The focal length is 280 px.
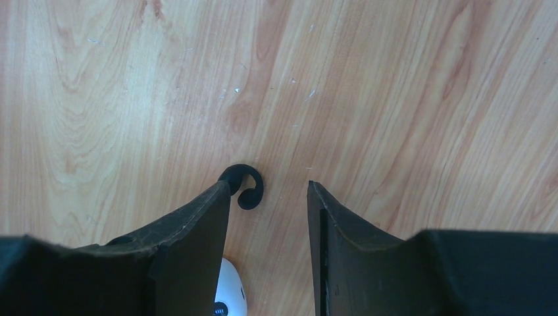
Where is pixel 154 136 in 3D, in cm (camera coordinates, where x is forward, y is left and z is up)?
(16.3, 7.0, 1.1)

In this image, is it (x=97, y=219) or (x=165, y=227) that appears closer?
(x=165, y=227)

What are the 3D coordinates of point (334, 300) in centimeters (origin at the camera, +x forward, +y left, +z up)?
(7.6, -1.6, -3.9)

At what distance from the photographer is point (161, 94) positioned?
15.6 cm

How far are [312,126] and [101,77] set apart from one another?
121 millimetres

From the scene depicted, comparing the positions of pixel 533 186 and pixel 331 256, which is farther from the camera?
pixel 533 186

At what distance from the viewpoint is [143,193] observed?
17.2cm

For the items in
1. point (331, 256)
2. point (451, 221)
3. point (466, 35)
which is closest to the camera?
point (331, 256)

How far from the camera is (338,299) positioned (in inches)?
2.83

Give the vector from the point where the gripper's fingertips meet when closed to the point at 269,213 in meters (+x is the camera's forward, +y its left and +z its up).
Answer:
(0.022, -0.002, -0.017)

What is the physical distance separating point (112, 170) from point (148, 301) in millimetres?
128

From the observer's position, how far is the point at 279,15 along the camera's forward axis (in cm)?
14.3

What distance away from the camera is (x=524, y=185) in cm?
15.9

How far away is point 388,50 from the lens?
14.5cm

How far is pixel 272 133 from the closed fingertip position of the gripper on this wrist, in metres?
0.03

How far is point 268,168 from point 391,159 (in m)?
0.07

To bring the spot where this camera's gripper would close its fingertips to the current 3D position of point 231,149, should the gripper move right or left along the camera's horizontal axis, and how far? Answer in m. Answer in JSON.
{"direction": "left", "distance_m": 0.020}

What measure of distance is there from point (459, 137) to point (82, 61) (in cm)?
21.2

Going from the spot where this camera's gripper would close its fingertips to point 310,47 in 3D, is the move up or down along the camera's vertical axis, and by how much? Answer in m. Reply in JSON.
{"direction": "up", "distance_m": 0.074}

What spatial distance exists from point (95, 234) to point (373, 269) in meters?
0.19

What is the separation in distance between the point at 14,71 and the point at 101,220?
97mm

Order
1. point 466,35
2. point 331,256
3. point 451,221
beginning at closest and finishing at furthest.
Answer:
point 331,256 → point 466,35 → point 451,221

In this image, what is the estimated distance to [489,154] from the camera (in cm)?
15.5

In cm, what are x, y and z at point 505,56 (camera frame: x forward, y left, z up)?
(14.3, -11.7, 5.1)

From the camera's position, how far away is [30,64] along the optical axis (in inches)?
6.14

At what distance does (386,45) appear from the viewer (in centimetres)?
14.4

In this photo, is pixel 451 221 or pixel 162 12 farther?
pixel 451 221
